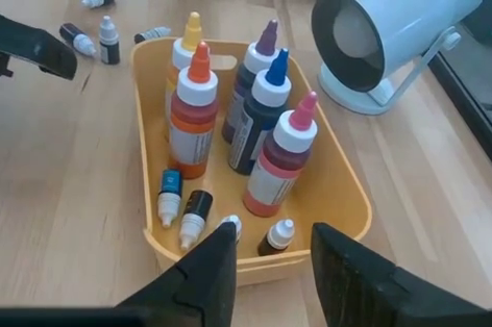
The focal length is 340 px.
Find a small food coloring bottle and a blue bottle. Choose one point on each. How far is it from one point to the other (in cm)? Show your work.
Small food coloring bottle: pixel (289, 142), depth ≈ 22.8 cm
Blue bottle: pixel (265, 100), depth ≈ 25.4 cm
Difference in the image plane ≈ 3.8 cm
Depth difference = 25.4 - 22.8 = 2.6 cm
Straight-line distance = √(difference in the image plane² + depth difference²) = √(3.8² + 2.6²) = 4.6 cm
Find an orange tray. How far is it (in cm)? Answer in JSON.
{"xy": [325, 199], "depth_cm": 26.6}
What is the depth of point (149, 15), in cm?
45.1
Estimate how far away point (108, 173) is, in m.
0.290
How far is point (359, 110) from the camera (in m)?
0.418
